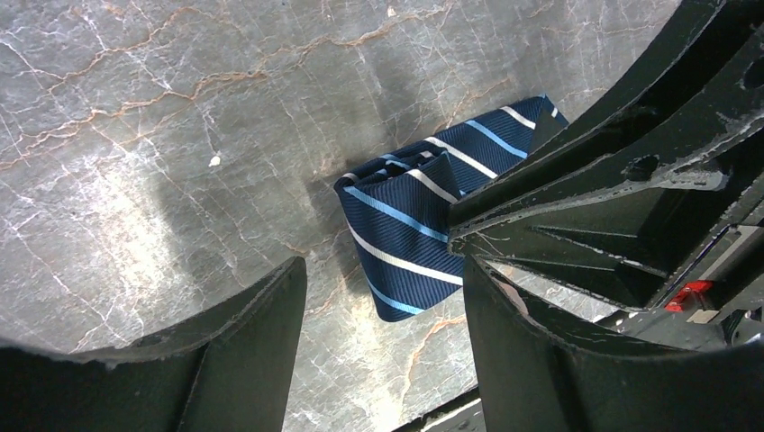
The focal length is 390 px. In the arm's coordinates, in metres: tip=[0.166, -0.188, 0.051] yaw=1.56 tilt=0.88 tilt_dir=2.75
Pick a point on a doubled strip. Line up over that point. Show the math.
Doubled strip: at (364, 198)
Where the gripper would land: (367, 258)
Offset right in the picture ≈ -0.004 m
Offset up in the picture ≈ 0.025 m
Picture right, in the arm's axes = (cos(yaw), sin(yaw)) = (cos(1.56), sin(1.56)) = (0.011, 1.000)
Picture up, in the arm's axes = (-sin(yaw), cos(yaw)) = (-1.000, 0.011)
Move = offset right × picture right + offset up × picture up = -0.004 × (0.011, 1.000) + 0.025 × (-1.000, 0.011) = (-0.025, -0.004) m
Goal = tip + move = (0.166, -0.188) + (-0.025, -0.004) = (0.141, -0.192) m
Distance to move = √((-0.025)² + (-0.004)²) = 0.025 m
Lined up before the move (within 0.02 m)? 0.025 ≥ 0.02, so no
